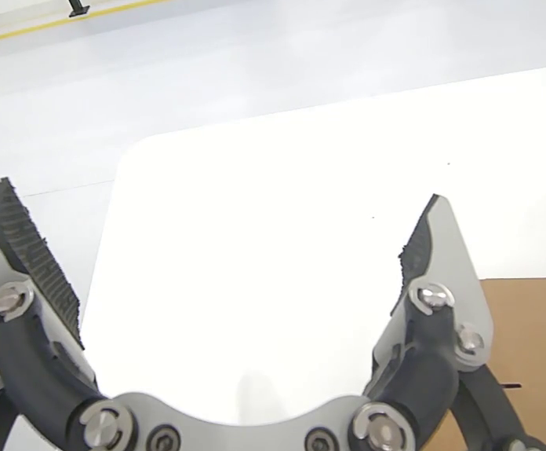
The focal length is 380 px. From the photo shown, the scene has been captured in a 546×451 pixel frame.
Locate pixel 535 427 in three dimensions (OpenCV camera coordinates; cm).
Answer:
(17.6, 13.6, 26.9)

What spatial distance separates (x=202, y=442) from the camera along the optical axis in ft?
0.209

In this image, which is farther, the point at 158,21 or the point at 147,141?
the point at 158,21

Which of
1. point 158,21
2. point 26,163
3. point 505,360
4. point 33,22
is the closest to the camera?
point 505,360

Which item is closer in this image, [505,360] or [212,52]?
[505,360]

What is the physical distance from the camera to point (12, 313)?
0.243ft

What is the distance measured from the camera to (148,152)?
18.70 inches

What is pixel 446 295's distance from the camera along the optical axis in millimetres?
93

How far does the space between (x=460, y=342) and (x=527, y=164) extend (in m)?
0.393

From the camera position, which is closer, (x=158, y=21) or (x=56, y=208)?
(x=56, y=208)

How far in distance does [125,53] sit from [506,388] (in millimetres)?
2385

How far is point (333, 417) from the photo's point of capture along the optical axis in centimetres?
6.9

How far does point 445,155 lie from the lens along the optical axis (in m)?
0.421

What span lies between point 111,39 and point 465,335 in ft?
8.797

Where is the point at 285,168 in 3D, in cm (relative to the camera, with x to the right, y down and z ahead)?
(1.5, -6.6, 43.3)

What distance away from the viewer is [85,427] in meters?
0.062

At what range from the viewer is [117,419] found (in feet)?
0.205

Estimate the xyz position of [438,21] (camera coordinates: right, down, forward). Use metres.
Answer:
(0.864, -1.050, 1.887)

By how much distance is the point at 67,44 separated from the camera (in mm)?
2253

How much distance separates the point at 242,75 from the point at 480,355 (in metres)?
1.910

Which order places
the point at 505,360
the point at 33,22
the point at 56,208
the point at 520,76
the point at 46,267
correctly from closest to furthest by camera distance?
the point at 46,267, the point at 505,360, the point at 520,76, the point at 56,208, the point at 33,22

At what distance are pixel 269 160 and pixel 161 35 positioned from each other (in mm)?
2149

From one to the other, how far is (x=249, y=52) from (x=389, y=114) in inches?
66.22
